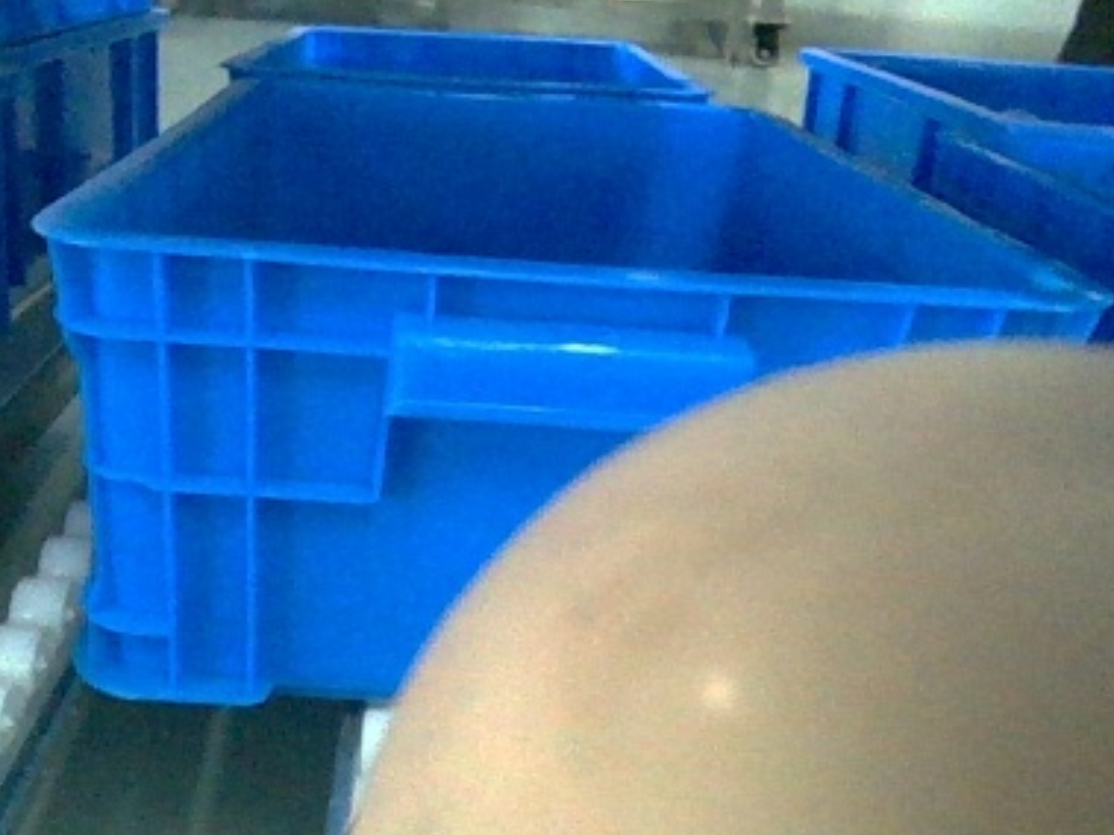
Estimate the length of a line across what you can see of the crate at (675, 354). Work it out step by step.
Real size ~ 30.8 cm
Edges: (83, 411), (1096, 315)
Size in the image = sqrt((1096 - 83)**2 + (411 - 315)**2) = 1018 px
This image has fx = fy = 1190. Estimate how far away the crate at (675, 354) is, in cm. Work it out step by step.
Distance from the camera = focal length * real size / size in the image = 1190 * 30.8 / 1018 = 36.0 cm
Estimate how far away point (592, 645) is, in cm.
7.7
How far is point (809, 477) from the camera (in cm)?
7.8
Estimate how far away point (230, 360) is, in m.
0.352
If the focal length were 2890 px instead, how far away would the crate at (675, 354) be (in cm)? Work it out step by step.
Distance from the camera = focal length * real size / size in the image = 2890 * 30.8 / 1018 = 87.4 cm
